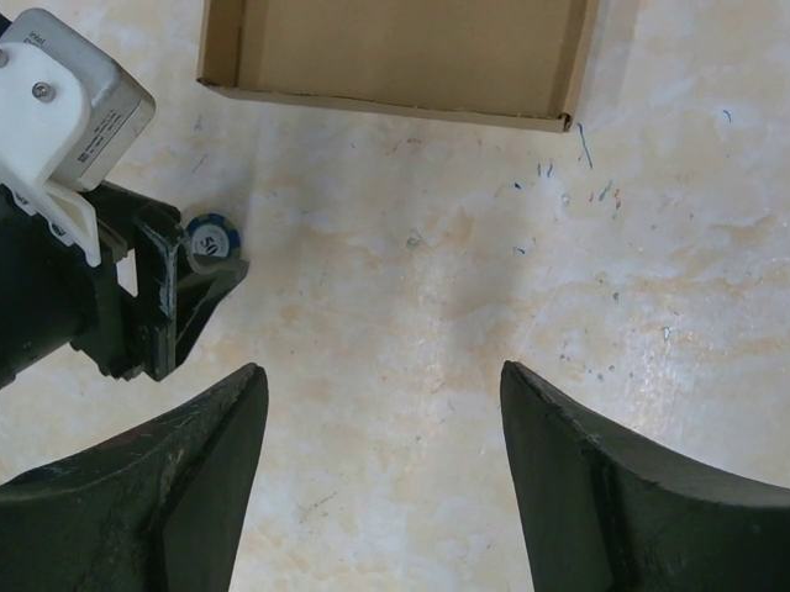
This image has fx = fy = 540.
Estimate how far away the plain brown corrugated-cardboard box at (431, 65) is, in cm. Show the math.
True size ≈ 20.0 cm
Opposite edges: (199, 65), (584, 65)
Size in the image = 584 - 199 = 385 px
Distance = focal length × true size / size in the image = 540 × 20.0 / 385 = 28.1 cm
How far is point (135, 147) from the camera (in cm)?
34.0
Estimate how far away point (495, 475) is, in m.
0.296
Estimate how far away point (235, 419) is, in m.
0.115
